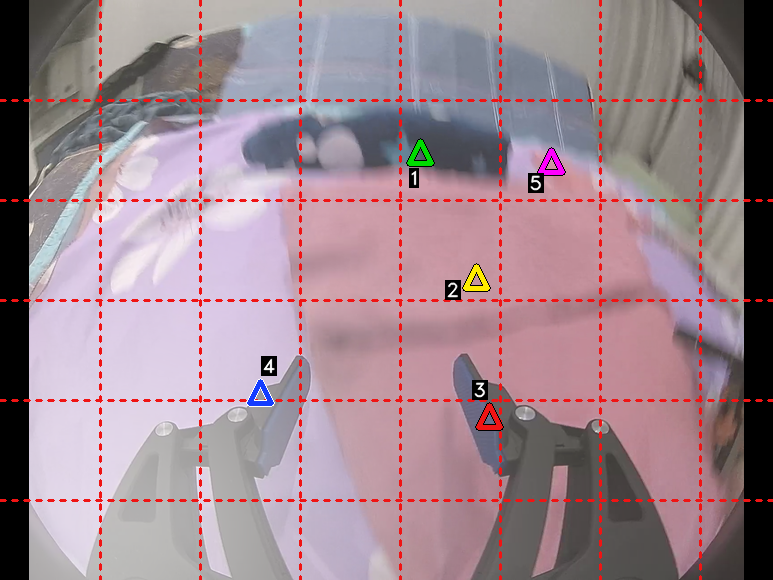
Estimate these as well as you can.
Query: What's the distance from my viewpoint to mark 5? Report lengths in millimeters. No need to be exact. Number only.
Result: 469
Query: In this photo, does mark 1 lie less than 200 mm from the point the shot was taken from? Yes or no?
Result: No.
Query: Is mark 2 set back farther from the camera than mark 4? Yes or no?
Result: Yes.
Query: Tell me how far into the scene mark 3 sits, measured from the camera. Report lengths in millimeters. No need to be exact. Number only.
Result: 76
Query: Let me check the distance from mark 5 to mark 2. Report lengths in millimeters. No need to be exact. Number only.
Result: 487
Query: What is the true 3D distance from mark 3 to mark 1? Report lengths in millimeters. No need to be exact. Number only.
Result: 302
